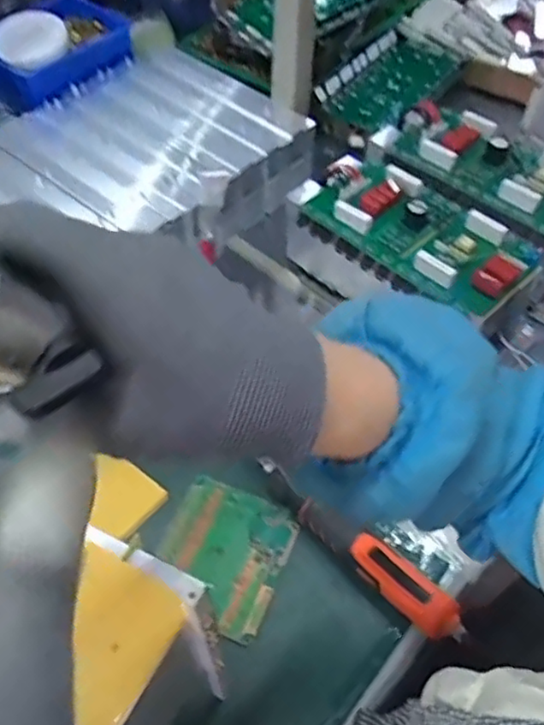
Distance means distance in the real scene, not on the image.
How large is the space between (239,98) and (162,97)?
0.112 meters

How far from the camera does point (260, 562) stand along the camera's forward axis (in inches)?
24.41

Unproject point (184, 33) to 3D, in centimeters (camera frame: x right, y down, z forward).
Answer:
(-13.9, -52.7, 107.4)

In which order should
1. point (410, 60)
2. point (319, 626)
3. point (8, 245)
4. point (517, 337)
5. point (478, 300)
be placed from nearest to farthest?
point (8, 245) < point (319, 626) < point (478, 300) < point (517, 337) < point (410, 60)

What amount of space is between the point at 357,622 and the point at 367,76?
0.872 meters

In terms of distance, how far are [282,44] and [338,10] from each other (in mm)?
183

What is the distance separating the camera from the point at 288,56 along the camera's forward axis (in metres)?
0.874

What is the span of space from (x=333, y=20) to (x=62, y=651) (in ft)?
3.416

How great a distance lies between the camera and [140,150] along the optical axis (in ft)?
2.871

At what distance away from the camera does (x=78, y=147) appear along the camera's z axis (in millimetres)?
874

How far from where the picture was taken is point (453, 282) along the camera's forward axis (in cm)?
67.8

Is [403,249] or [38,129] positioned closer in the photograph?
[403,249]

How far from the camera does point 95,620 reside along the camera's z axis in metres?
0.376

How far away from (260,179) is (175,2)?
37.1cm

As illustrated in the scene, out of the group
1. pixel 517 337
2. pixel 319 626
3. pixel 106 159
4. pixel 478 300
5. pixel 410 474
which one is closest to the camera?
pixel 410 474

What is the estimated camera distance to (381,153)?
34.30 inches

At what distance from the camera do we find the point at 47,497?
15.1cm

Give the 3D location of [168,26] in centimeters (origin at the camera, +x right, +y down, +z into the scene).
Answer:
(-16.4, -53.8, 107.8)

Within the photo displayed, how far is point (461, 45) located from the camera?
1156 mm

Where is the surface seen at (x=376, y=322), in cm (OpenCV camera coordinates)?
(5.0, -1.8, 29.9)

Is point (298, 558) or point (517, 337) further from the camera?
point (517, 337)

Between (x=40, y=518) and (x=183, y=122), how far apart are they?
83.9 cm

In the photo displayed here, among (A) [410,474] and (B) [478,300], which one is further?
(B) [478,300]
